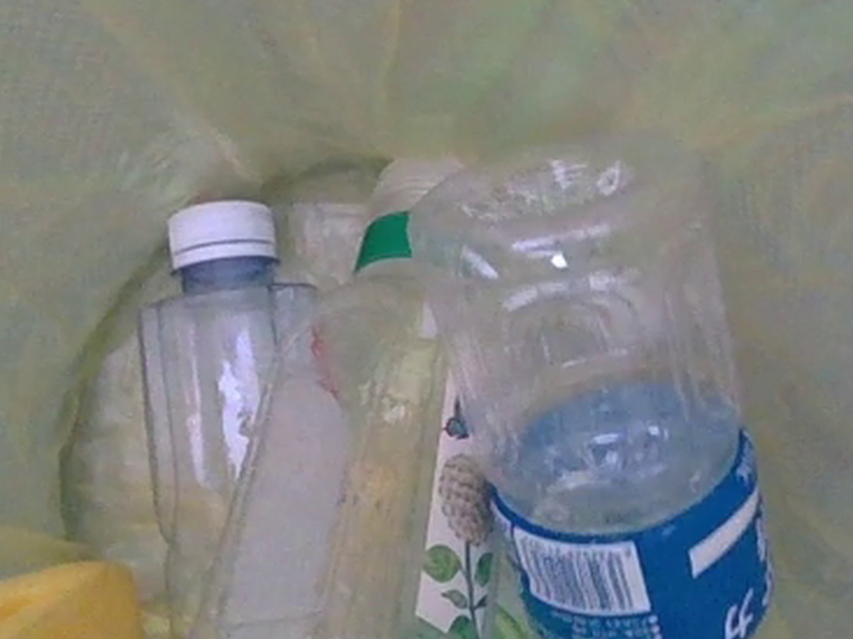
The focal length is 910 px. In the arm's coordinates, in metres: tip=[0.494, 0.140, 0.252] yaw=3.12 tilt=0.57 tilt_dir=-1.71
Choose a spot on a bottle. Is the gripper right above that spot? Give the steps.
Bottle: pixel (575, 293)
Spot straight below the gripper: (490, 479)
Offset right in the picture ≈ 0.016 m
Offset up in the picture ≈ 0.039 m
Picture right, in the arm's axes = (cos(yaw), sin(yaw)) = (cos(3.12), sin(3.12)) = (-1.000, 0.022)
Picture up, in the arm's axes = (-sin(yaw), cos(yaw)) = (-0.022, -1.000)
Move = offset right × picture right + offset up × picture up = 0.016 × (-1.000, 0.022) + 0.039 × (-0.022, -1.000) = (-0.017, -0.039) m
Target = tip + move = (0.494, 0.140) + (-0.017, -0.039) = (0.477, 0.101) m
Distance to move = √((-0.017)² + (-0.039)²) = 0.043 m
Lined up (within 0.02 m)? 0.043 ≥ 0.02, so no
